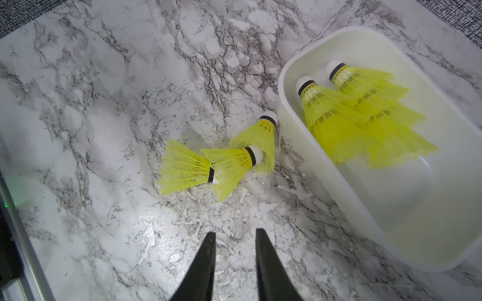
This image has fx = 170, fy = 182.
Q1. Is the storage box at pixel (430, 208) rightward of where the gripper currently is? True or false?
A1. True

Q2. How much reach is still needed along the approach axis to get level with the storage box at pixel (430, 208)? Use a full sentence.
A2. Along the tool axis, the storage box at pixel (430, 208) sits beyond the tool tip by 0.106 m.

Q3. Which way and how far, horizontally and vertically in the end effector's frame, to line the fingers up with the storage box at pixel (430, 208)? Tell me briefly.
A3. Move 0.260 m right and 0.082 m down.

